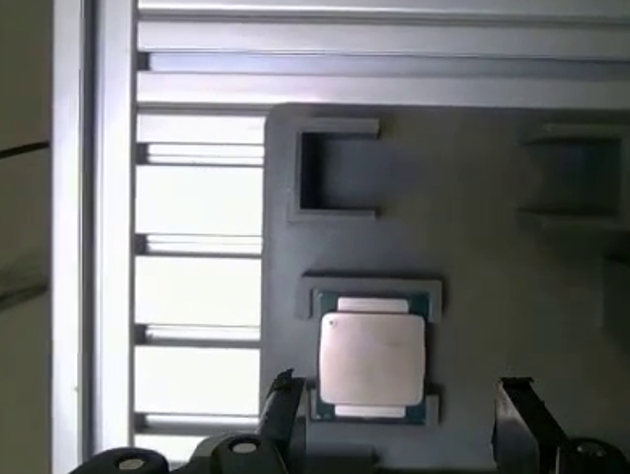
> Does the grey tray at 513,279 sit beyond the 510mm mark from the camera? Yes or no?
no
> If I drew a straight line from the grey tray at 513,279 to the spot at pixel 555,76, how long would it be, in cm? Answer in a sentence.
The segment joining the grey tray at 513,279 and the spot at pixel 555,76 has a length of 8.8cm.
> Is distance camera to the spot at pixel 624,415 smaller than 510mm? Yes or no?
yes
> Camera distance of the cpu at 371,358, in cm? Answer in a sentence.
From the viewpoint of this photo, the cpu at 371,358 is 25.6cm away.
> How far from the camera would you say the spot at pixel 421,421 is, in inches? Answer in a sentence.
Measured from the camera, the spot at pixel 421,421 is 10.3in away.
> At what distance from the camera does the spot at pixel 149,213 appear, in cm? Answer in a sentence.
The range from the camera to the spot at pixel 149,213 is 28.1cm.
